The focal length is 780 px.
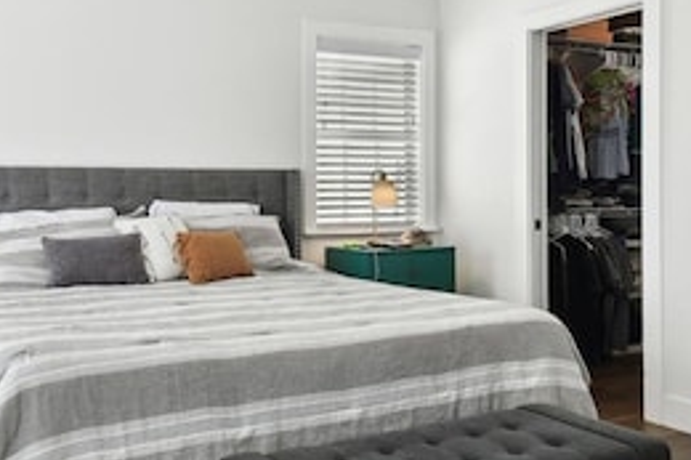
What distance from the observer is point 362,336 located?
2436 mm

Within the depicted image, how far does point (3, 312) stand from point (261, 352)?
109cm

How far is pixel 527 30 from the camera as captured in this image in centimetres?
478

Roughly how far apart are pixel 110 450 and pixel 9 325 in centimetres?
74

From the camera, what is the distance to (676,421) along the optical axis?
4.12 m

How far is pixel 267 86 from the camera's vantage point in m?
4.77

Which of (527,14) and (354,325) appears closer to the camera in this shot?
(354,325)

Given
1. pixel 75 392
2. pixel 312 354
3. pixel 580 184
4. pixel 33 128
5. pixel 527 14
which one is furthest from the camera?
pixel 580 184

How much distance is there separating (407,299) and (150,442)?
4.72ft

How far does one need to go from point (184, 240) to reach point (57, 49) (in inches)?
53.7

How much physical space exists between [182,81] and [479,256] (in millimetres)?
2203

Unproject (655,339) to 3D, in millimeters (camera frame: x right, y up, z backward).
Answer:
(1510, -531, -4198)

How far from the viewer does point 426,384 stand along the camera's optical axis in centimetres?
247

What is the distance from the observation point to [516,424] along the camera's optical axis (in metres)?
2.37

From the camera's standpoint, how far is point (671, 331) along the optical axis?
4.15m

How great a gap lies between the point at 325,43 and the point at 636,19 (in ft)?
8.11

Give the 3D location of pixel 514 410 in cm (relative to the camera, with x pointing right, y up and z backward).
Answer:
(50, -55, -251)

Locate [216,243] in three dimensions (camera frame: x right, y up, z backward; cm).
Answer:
(-63, -6, -369)

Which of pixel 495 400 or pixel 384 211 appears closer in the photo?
pixel 495 400

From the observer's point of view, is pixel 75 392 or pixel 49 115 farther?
pixel 49 115

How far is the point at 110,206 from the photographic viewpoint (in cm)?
414

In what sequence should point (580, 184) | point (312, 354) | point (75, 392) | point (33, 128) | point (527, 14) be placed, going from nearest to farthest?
point (75, 392)
point (312, 354)
point (33, 128)
point (527, 14)
point (580, 184)

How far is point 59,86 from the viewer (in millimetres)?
4041
